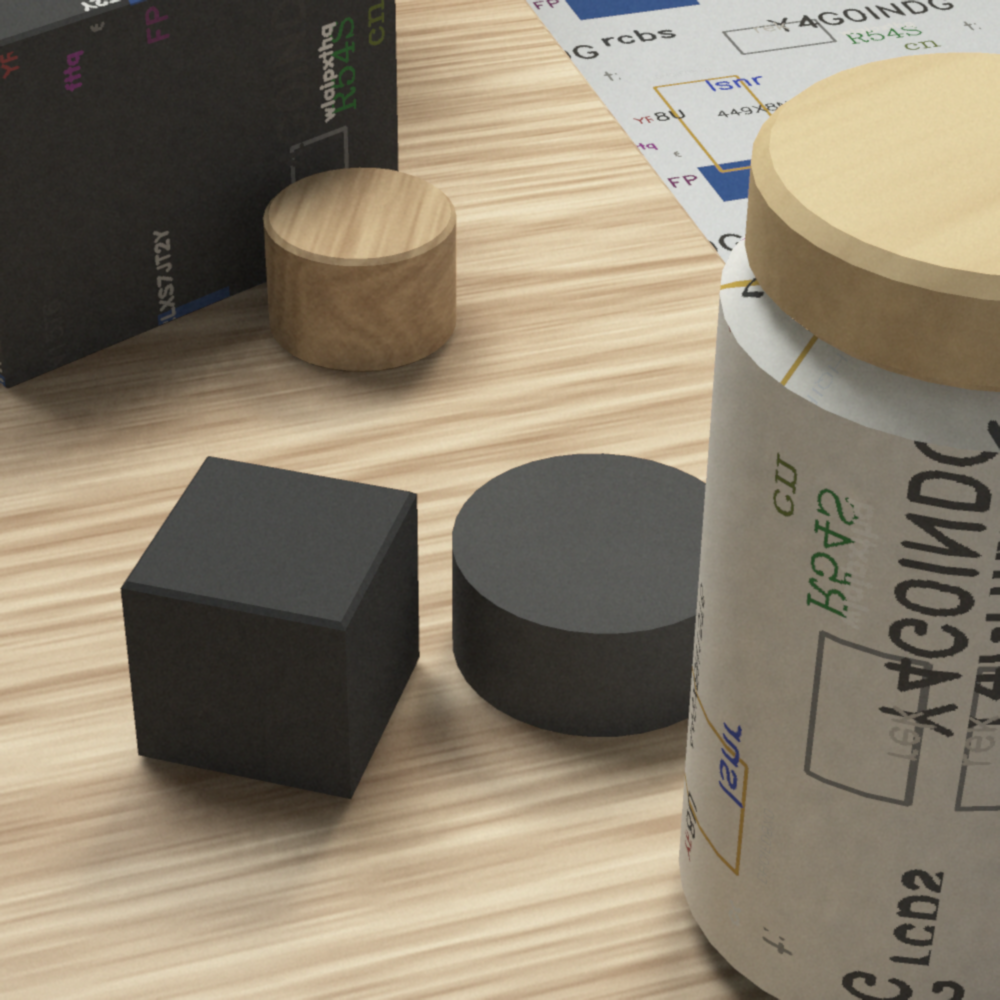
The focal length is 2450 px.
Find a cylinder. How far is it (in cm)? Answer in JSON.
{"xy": [361, 269], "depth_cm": 45.4}
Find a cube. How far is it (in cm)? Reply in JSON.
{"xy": [274, 625], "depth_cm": 35.6}
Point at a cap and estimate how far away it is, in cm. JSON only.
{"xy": [580, 593], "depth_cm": 38.0}
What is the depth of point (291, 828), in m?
0.37
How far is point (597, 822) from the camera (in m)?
0.37
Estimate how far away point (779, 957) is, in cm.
33.0
